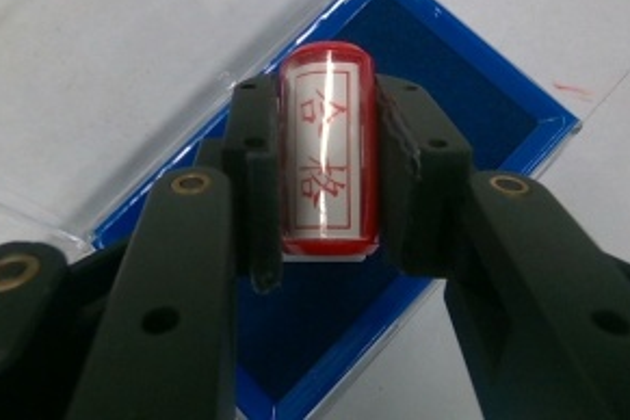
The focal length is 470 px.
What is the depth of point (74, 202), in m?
0.163
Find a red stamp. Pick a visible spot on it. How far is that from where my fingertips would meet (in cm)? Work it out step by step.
Where the fingertips would meet: pixel (313, 140), depth: about 10.8 cm
Red stamp: pixel (327, 154), depth: about 10.2 cm
Forward = object depth - fingertip depth = 10.2 - 10.8 = -0.6 cm
Right of the fingertips: about 0.3 cm
Down from the fingertips: about 0.3 cm
Distance = sqrt(forward^2 + right^2 + down^2) = sqrt((-0.6)^2 + 0.3^2 + 0.3^2) = 0.7 cm
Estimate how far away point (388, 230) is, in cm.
9.8
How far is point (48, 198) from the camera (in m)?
0.164
